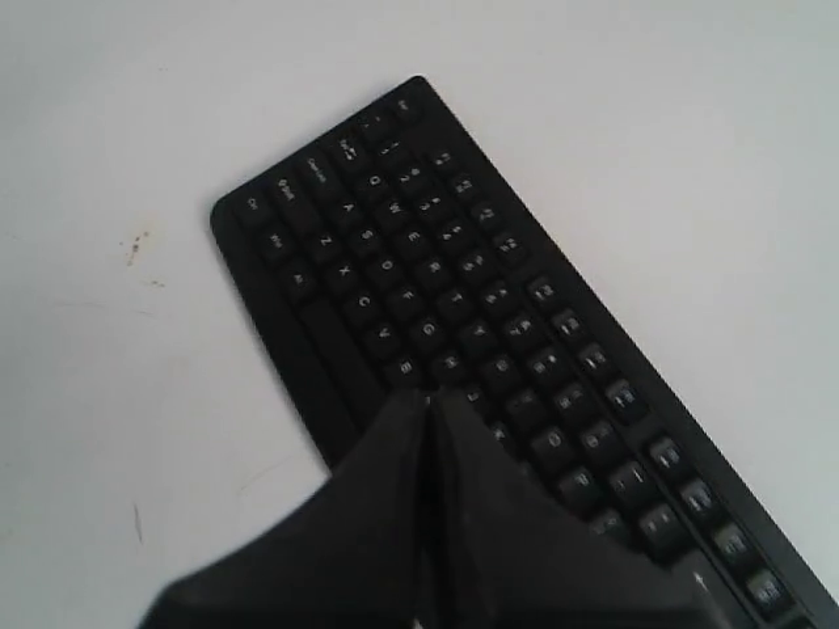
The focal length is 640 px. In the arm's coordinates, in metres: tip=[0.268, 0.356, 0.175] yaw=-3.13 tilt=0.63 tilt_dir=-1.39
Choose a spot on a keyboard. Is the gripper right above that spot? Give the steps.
Keyboard: at (391, 267)
Going straight down, the gripper lands at: (461, 468)
Gap right in the picture ≈ -0.034 m
Gap up in the picture ≈ 0.092 m
Picture right, in the arm's axes = (cos(yaw), sin(yaw)) = (cos(-3.13), sin(-3.13)) = (-1.000, -0.012)
Picture up, in the arm's axes = (-sin(yaw), cos(yaw)) = (0.012, -1.000)
Move = gap right × picture right + gap up × picture up = -0.034 × (-1.000, -0.012) + 0.092 × (0.012, -1.000) = (0.035, -0.092) m
Target = tip + move = (0.268, 0.356) + (0.035, -0.092) = (0.303, 0.264) m
Distance to move = √(0.035² + (-0.092)²) = 0.098 m
Lined up (within 0.02 m)? 0.098 ≥ 0.02, so no
